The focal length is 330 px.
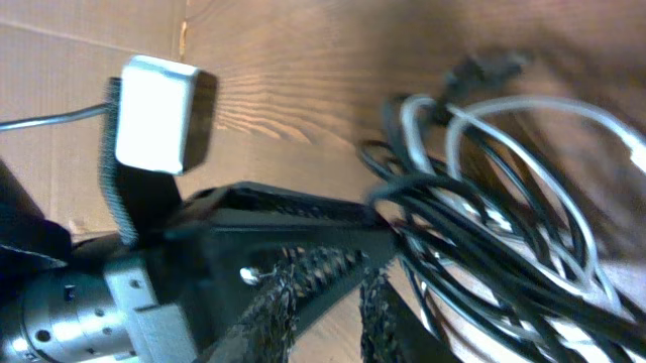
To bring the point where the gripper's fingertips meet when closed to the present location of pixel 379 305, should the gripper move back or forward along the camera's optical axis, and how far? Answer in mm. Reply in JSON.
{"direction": "back", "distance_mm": 20}

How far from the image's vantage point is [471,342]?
0.200 meters

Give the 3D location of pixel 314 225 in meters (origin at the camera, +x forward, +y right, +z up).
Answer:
(0.137, -0.002, -0.019)

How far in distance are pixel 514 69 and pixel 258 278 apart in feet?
0.578

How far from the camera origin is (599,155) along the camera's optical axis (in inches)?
6.03

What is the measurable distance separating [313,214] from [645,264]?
5.73 inches

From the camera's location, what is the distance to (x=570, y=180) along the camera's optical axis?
16.2 centimetres

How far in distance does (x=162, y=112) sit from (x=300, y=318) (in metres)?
0.096

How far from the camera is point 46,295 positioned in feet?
0.430

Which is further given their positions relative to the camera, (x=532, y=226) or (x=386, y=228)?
(x=532, y=226)

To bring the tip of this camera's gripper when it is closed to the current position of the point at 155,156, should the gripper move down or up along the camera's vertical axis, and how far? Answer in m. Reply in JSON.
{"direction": "up", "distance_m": 0.043}

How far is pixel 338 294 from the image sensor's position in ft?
0.457

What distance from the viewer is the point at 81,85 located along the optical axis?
617mm

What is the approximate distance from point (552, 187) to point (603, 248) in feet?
0.114

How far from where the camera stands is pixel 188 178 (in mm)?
662

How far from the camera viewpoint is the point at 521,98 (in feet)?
0.590

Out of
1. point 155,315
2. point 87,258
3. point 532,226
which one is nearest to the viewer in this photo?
point 155,315

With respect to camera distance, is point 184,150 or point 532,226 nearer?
point 184,150

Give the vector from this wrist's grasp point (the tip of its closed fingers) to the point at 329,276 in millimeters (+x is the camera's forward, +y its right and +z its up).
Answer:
(45, 4, -7)

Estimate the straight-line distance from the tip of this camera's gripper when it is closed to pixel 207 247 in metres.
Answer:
0.050

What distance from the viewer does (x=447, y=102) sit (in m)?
0.214

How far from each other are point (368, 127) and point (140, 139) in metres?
0.188

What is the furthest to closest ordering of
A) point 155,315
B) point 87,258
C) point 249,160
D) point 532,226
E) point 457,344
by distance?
point 249,160, point 457,344, point 532,226, point 87,258, point 155,315

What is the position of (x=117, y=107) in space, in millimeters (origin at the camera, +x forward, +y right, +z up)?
(115, -72, 26)

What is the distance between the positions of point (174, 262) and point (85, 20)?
695 mm

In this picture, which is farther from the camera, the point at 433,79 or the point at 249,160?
the point at 249,160

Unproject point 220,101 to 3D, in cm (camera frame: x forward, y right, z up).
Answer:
(53.1, -16.1, 12.7)
